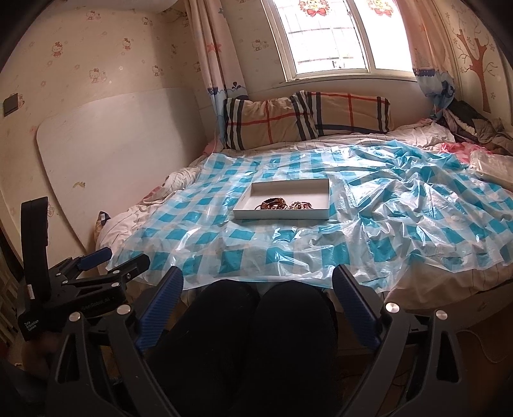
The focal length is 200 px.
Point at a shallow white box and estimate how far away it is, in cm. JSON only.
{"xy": [314, 191], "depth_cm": 65.1}
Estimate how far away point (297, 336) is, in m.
0.23
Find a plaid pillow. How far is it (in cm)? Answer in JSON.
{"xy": [253, 123], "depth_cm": 123.5}
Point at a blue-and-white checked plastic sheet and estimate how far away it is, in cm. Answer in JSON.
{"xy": [403, 204], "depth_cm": 43.9}
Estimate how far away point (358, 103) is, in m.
1.04
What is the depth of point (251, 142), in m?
1.29
